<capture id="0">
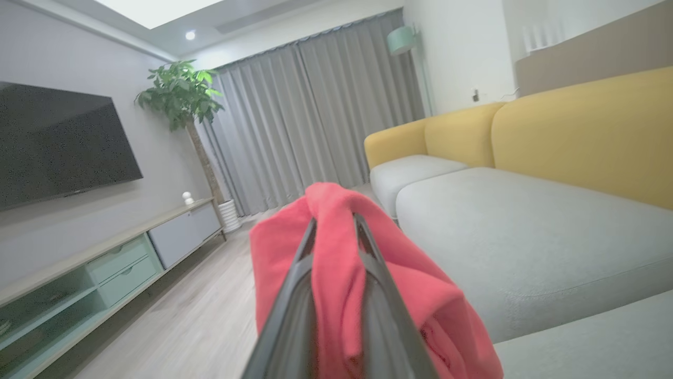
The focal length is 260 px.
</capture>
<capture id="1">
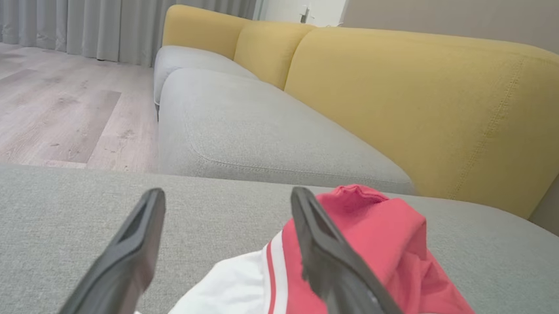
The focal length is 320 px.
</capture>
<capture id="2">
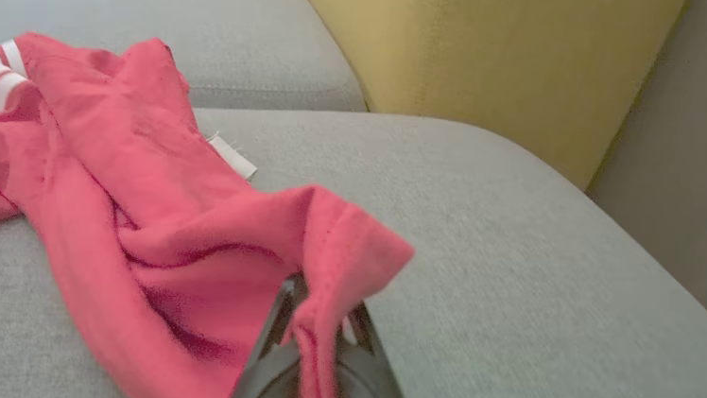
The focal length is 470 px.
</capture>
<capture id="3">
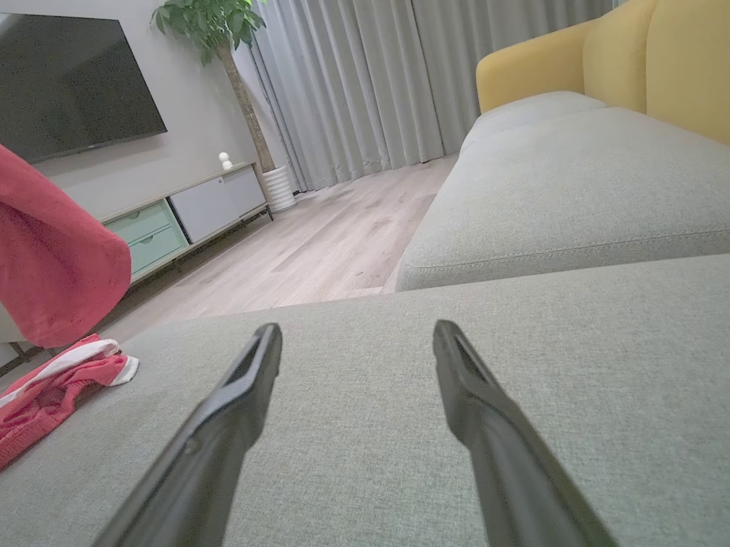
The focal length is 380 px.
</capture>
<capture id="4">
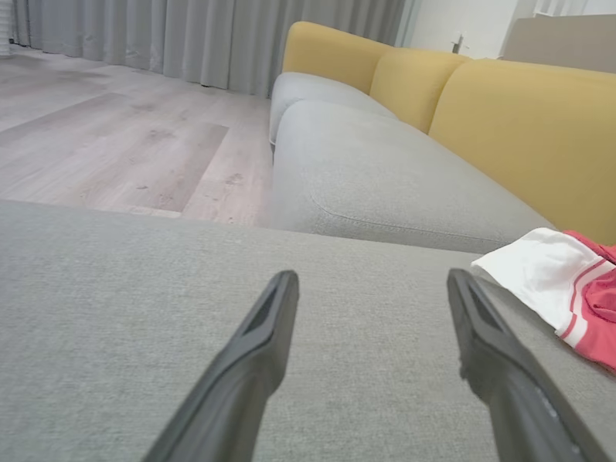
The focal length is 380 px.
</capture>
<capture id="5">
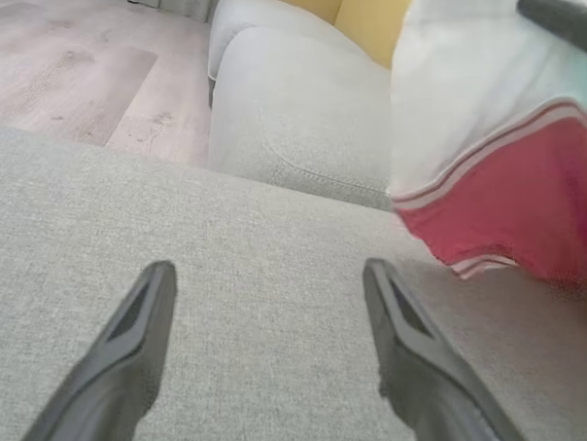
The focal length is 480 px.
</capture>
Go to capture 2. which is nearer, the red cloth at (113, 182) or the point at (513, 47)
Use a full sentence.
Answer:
Comparing how far the red cloth at (113, 182) and the point at (513, 47) are from the camera, the nearer is the red cloth at (113, 182).
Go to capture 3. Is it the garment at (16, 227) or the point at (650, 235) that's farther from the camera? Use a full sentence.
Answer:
Of the garment at (16, 227) and the point at (650, 235), the more remote from the camera is the point at (650, 235).
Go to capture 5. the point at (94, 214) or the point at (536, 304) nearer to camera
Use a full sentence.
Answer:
Of the point at (94, 214) and the point at (536, 304), the lower depth value goes to the point at (94, 214).
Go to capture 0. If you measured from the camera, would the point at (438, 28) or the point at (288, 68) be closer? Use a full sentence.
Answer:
Of the two, the point at (438, 28) and the point at (288, 68), the one nearest the camera is the point at (438, 28).
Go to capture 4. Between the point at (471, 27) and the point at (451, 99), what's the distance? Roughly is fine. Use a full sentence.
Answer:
A string stretched from the point at (471, 27) to the point at (451, 99) would measure 3 feet.
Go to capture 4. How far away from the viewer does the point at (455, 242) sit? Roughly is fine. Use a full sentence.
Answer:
From the look of it, the point at (455, 242) is 2 feet from the camera.
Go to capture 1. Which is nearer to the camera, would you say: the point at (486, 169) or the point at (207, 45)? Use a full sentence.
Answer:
Of the point at (486, 169) and the point at (207, 45), the lower depth value goes to the point at (486, 169).
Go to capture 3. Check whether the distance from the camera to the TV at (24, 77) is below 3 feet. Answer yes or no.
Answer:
No
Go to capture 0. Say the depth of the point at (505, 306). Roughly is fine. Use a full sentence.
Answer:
The camera sees the point at (505, 306) at a depth of 2 feet.
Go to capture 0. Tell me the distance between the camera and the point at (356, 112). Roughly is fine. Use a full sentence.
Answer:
The depth of the point at (356, 112) is 11 feet.
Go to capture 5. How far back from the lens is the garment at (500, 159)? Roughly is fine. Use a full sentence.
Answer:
Along the camera's viewing axis, the garment at (500, 159) is 1 foot out.
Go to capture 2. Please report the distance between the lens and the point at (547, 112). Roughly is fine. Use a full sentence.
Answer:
The camera sees the point at (547, 112) at a depth of 2 feet.
